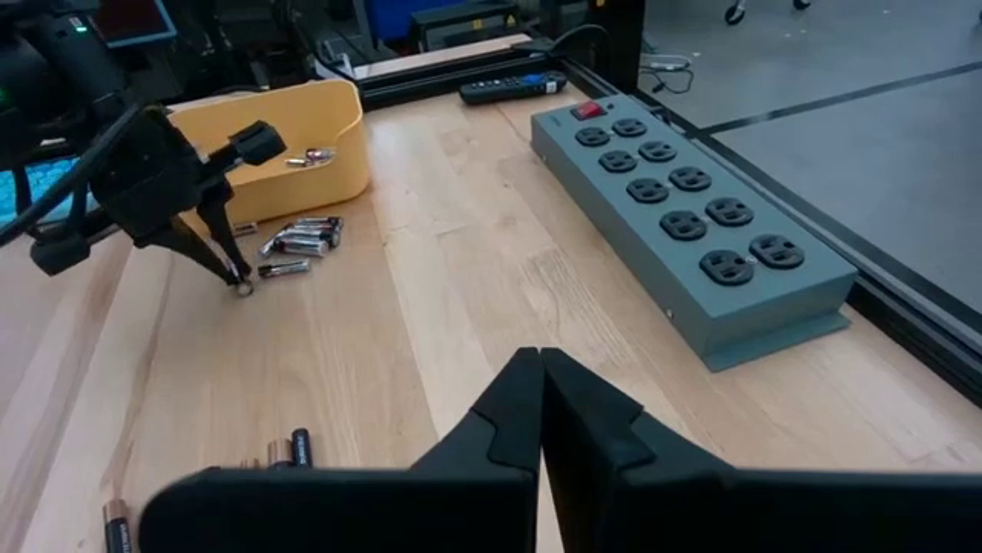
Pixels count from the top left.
> After a quarter turn to the left, which edge would the grey power strip be closer to, the top or bottom?
Top.
> To get the grey power strip more centred, should the arm rotate the camera a bit right?
Yes.
> Is it true that the black-and-copper battery near (114, 509) is anywhere but the right half of the image?
Yes.
> In a coordinate system for this image where y increases upward, would the grey power strip get a higher y value than the black-and-copper battery near (114, 509)?
Yes.
